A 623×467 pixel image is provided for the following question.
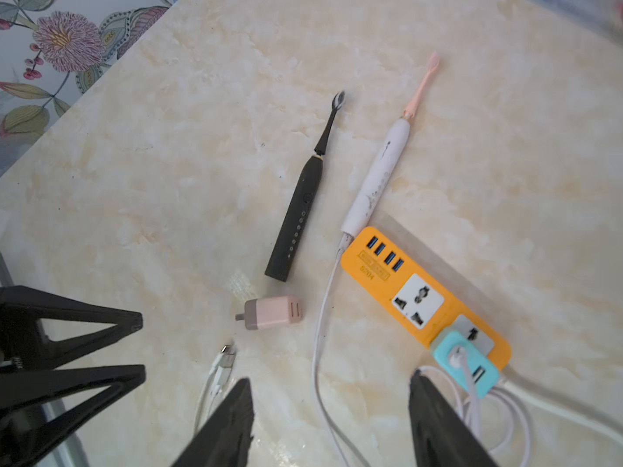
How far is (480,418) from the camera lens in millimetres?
247

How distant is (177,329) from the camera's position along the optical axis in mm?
354

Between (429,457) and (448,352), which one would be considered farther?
(448,352)

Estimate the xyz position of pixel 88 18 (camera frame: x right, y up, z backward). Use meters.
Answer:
(-0.353, 0.321, -0.494)

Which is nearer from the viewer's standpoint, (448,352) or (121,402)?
(448,352)

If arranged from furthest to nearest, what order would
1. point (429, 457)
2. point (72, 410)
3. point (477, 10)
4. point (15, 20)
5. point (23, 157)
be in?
point (23, 157), point (15, 20), point (477, 10), point (72, 410), point (429, 457)

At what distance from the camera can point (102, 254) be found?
41.1cm

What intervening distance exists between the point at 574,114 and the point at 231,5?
473mm

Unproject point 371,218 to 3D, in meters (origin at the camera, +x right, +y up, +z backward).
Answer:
(0.066, 0.016, -0.315)

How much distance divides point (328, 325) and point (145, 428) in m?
0.230

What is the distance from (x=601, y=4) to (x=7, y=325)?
0.585 m

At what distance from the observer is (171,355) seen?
0.348 m

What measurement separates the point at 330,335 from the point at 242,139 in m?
0.253

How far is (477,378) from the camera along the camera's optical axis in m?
0.195

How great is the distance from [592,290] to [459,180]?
0.148m

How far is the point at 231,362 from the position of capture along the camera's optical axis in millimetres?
323

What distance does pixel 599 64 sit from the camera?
0.924ft

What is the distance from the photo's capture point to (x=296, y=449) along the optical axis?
28.7 cm

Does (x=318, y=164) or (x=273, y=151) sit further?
(x=273, y=151)

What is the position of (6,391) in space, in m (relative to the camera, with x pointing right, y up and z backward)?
(-0.153, -0.075, -0.161)

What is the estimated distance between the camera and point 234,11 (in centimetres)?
44.8

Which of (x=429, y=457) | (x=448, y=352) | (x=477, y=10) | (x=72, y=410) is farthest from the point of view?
(x=477, y=10)

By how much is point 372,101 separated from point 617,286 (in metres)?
0.294
